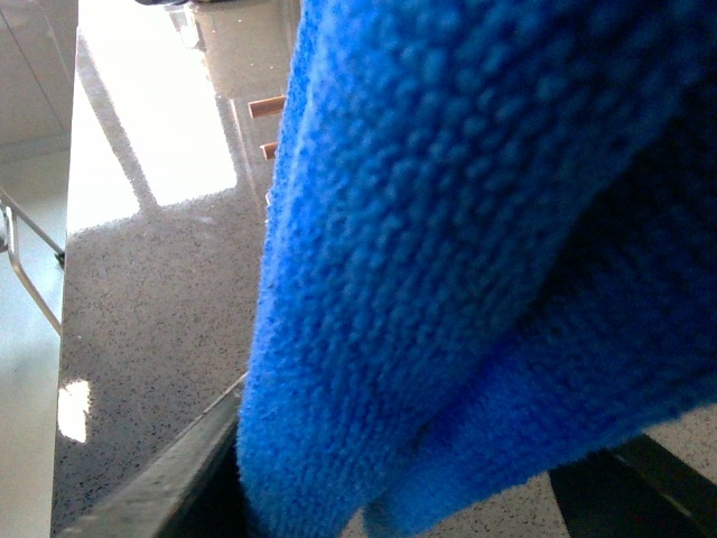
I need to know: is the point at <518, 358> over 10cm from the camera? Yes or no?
No
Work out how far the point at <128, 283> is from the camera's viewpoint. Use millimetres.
Roughly 467mm
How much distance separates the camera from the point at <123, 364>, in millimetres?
Roughly 389mm
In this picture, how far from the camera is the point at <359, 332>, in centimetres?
Roughly 5.8cm
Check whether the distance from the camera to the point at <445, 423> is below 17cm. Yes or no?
Yes
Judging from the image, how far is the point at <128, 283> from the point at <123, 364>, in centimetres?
Roughly 11.1cm
